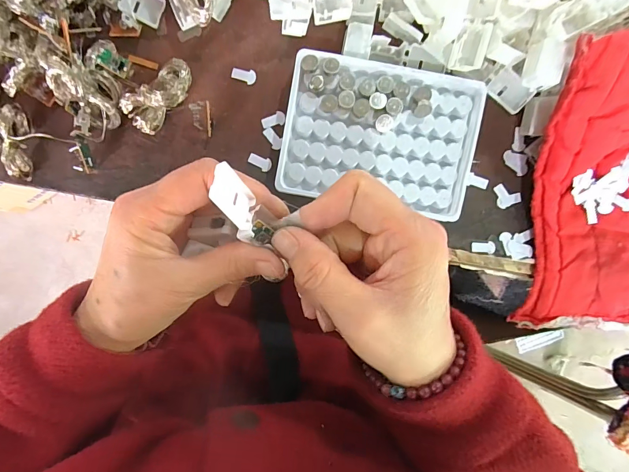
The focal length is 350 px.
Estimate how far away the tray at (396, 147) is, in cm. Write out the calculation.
Edges: (284, 117), (475, 151)
Real size ≈ 13.5 cm
Size in the image = sqrt((475 - 284)^2 + (151 - 117)^2) = 194 px
Distance = focal length * real size / size in the image = 350 * 13.5 / 194 = 24.4 cm
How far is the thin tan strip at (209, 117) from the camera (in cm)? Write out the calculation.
Edges: (208, 101), (210, 138)
Real size ≈ 2.6 cm
Size in the image = sqrt((210 - 208)^2 + (138 - 101)^2) = 37 px
Distance = focal length * real size / size in the image = 350 * 2.6 / 37 = 24.6 cm
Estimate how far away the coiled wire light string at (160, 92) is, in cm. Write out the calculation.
Edges: (128, 118), (189, 67)
Real size ≈ 5.4 cm
Size in the image = sqrt((189 - 128)^2 + (118 - 67)^2) = 80 px
Distance = focal length * real size / size in the image = 350 * 5.4 / 80 = 23.6 cm
